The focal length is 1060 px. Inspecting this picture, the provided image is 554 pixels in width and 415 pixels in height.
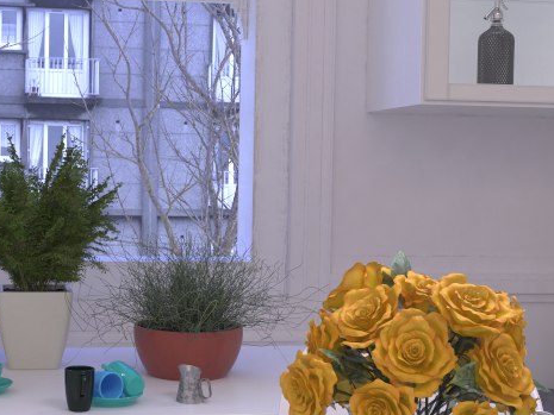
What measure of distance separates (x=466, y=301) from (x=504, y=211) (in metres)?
2.23

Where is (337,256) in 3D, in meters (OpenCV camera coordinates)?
(0.17, 0.14, 3.03)

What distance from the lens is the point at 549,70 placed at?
108 inches

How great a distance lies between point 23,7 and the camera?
6.00m

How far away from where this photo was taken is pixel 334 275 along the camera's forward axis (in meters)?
3.01

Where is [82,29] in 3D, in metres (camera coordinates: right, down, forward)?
(-1.13, -1.05, 6.10)

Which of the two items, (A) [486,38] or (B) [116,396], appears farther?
(A) [486,38]

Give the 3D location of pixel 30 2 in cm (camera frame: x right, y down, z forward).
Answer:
(-143, -119, 602)

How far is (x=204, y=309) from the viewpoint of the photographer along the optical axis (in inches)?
87.3

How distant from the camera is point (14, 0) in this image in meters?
5.99

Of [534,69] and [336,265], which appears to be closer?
[534,69]

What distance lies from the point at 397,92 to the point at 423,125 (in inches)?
11.9

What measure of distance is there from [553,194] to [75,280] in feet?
5.01

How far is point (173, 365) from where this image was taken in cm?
219

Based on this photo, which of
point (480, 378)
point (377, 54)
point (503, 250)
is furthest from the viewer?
point (503, 250)

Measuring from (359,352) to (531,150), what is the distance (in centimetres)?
223

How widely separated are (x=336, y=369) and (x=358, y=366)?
0.07ft

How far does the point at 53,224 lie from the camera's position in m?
2.27

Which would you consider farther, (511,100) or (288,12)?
(288,12)

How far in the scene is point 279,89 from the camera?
3.01 metres

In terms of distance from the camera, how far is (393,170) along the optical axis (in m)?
3.07

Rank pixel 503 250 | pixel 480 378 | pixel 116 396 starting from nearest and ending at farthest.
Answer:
1. pixel 480 378
2. pixel 116 396
3. pixel 503 250

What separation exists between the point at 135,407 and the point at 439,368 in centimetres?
107
